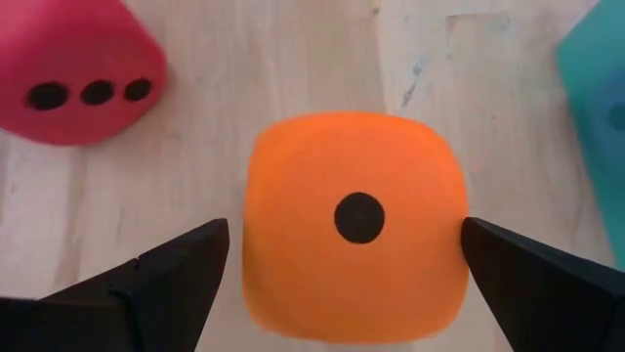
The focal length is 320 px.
> What's the distance from my viewpoint to the orange die seen at 353,227?
I'd estimate 10.0 cm.
> What's the distance from my viewpoint to the spot at 107,190?
I'd estimate 18.1 cm.
> What's the distance from my viewpoint to the spot at 471,135?
I'd estimate 18.0 cm.
